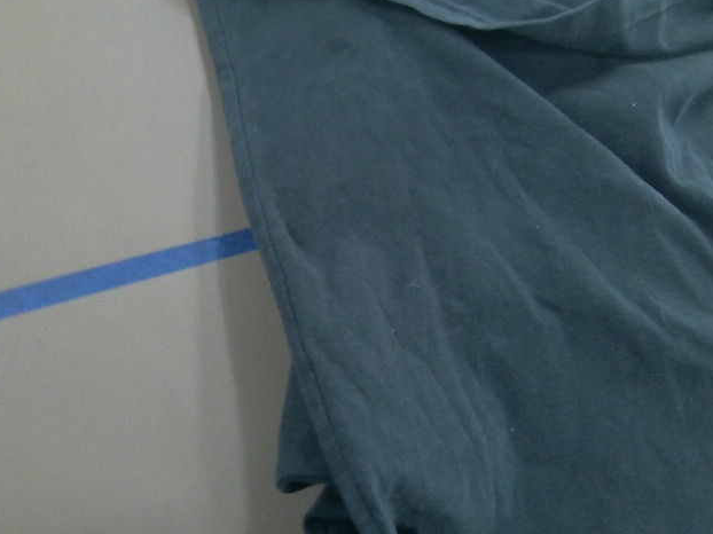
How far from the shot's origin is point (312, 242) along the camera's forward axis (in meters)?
0.209

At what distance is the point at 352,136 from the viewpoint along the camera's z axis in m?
0.230

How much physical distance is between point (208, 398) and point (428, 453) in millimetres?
79

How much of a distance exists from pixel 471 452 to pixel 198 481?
9.5 centimetres

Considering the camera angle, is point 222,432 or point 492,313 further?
point 492,313

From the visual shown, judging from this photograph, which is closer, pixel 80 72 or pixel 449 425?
pixel 449 425

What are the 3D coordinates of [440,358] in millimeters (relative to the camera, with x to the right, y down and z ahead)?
(32, 34, 201)

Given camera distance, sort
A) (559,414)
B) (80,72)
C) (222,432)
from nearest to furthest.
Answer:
(222,432), (559,414), (80,72)

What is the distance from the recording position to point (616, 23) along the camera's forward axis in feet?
0.884

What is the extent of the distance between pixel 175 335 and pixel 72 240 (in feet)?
0.174

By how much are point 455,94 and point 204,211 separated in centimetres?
12.5

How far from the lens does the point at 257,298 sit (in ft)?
0.671

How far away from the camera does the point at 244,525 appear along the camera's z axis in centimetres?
17.5

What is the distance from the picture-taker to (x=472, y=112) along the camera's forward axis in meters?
0.245

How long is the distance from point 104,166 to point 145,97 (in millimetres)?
37

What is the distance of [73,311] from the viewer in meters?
0.188

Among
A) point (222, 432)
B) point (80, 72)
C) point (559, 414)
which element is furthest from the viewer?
point (80, 72)

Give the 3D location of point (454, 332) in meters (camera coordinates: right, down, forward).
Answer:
(0.038, 0.026, 0.207)

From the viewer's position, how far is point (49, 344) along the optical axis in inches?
7.17

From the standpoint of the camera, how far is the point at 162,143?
22.1cm

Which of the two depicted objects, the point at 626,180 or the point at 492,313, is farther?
the point at 626,180

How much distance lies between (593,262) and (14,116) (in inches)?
9.67

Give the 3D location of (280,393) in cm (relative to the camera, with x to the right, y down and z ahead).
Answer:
(-2.8, 4.6, 19.3)
